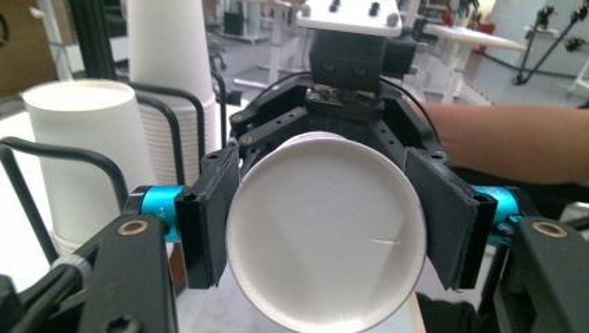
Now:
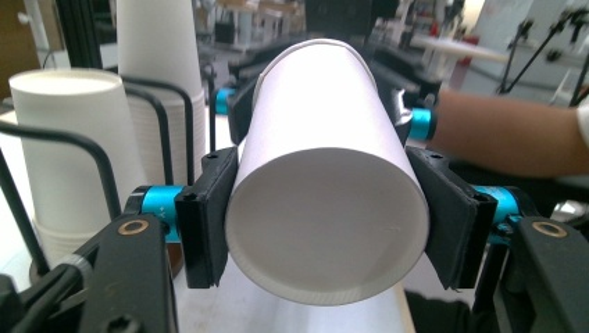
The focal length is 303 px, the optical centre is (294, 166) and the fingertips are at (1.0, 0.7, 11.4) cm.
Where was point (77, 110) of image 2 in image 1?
[90, 125]
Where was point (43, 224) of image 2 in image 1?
[61, 235]
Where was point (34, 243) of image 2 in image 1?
[52, 253]
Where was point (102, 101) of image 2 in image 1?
[114, 115]
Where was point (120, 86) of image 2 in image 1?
[132, 99]
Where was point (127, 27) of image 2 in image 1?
[138, 31]
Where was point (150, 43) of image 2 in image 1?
[161, 48]
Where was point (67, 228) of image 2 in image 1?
[84, 240]
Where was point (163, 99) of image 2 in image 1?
[174, 105]
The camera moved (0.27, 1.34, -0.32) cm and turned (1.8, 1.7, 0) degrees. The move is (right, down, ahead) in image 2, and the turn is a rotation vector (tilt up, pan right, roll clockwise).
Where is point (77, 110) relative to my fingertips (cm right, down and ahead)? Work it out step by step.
In image 1: (90, 125)
Lens distortion: small
Without the rotation = (90, 125) rotated by (-1.8, -1.7, 0) degrees = (77, 134)
Disparity in y = 134 - 110 = 24 px
Pixels from centre = 134 - 166 = -32 px
Depth = (focal length * move down - pixels from centre * move ahead) / disparity = (303 * 1.34 - (-32) * (-0.32)) / 24 = (406.02 - 10.24) / 24 = 395.78 / 24 = 16.5 cm
Right of the camera: about -12.0 cm
Down from the camera: about -3.1 cm
From the fingertips = (right, down, depth) - fingertips = (-12.0, -3.1, 16.5) - (1.0, 0.7, 11.4) = (-13.0, -3.8, 5.1) cm
Between the fingers? no
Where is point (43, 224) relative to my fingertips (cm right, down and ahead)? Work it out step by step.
In image 1: (61, 235)
Lens distortion: small
Without the rotation = (61, 235) rotated by (-1.8, -1.7, 0) degrees = (44, 247)
Disparity in y = 247 - 224 = 23 px
Pixels from centre = 247 - 166 = 81 px
Depth = (focal length * move down - pixels from centre * move ahead) / disparity = (303 * 1.34 - 81 * (-0.32)) / 23 = (406.02 - (-25.92)) / 23 = 431.94 / 23 = 18.8 cm
Right of the camera: about -15.8 cm
Down from the camera: about 3.6 cm
From the fingertips = (right, down, depth) - fingertips = (-15.8, 3.6, 18.8) - (1.0, 0.7, 11.4) = (-16.8, 2.9, 7.4) cm
Between the fingers? no
